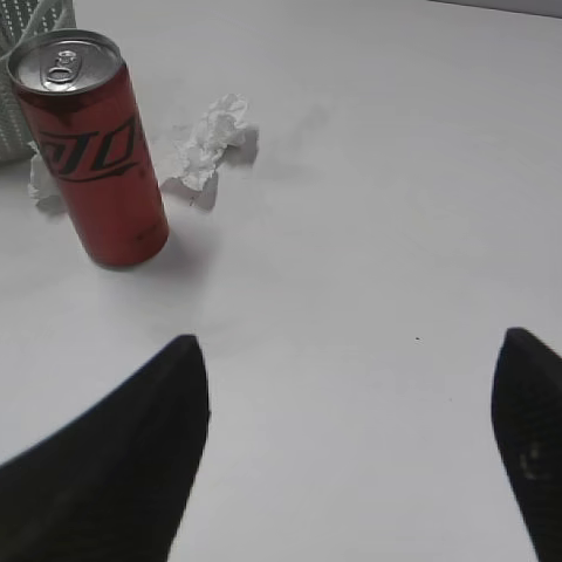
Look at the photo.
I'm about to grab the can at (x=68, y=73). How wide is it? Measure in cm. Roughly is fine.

5 centimetres

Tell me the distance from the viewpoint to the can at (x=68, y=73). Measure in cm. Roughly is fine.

28 centimetres

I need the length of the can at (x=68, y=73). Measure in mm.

141 millimetres

